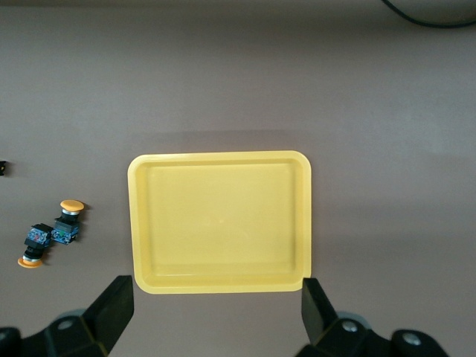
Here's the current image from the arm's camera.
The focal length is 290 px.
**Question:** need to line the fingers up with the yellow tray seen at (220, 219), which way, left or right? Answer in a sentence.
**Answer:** Relative to my fingers, the yellow tray seen at (220, 219) is on my left.

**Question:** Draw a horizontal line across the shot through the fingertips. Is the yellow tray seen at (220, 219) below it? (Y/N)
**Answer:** N.

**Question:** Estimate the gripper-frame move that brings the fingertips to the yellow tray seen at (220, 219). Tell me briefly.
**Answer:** Go 0.9 inches left, 2.5 inches down and 15.3 inches forward.

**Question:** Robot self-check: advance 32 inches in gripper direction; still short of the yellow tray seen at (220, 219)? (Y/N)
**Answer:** N

